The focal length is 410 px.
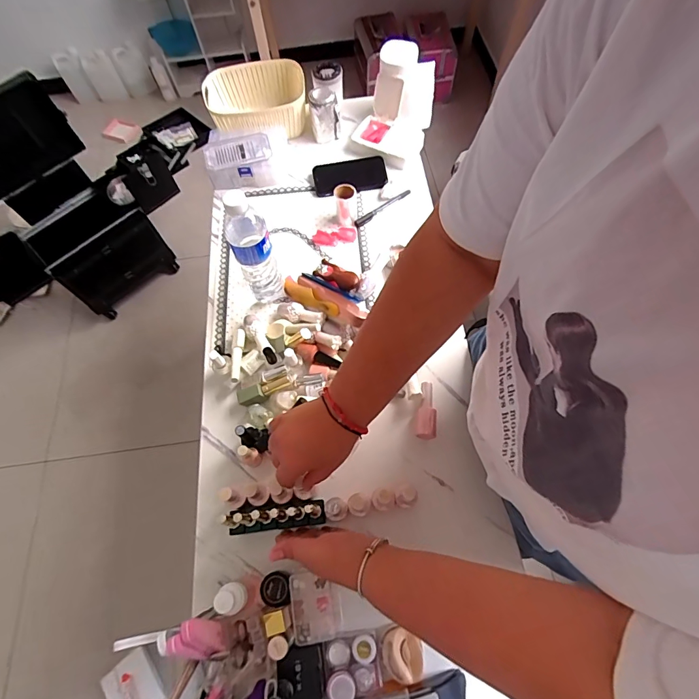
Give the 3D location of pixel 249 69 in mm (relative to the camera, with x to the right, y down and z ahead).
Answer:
(-213, -598, 867)

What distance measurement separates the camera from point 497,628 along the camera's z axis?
0.335 m

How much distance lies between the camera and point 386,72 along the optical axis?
0.824 m

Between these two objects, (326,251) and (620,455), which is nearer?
(620,455)

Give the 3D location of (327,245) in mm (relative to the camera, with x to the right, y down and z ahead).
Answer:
(-42, -201, 782)

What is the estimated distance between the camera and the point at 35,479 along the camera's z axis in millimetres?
1352

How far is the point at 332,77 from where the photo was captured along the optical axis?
854mm

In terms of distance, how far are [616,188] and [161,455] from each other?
1481 millimetres

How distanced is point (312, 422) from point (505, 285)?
24.8cm

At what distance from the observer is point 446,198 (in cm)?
37.5

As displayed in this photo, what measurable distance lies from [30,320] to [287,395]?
1.451 metres

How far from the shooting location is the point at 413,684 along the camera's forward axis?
18.94 inches

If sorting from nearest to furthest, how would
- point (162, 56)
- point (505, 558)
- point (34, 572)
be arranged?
point (505, 558), point (34, 572), point (162, 56)

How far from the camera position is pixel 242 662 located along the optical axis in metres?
0.449

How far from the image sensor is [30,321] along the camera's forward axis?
1.539 metres

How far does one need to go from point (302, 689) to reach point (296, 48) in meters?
2.571

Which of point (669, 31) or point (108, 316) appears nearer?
point (669, 31)

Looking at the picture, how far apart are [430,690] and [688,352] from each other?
47.8cm

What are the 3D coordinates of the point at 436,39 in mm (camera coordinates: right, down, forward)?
(381, -1366, 1789)

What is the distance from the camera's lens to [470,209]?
0.349 metres

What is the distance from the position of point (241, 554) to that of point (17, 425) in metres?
1.316

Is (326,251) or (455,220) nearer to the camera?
(455,220)

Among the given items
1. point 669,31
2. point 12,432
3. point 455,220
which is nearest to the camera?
point 669,31
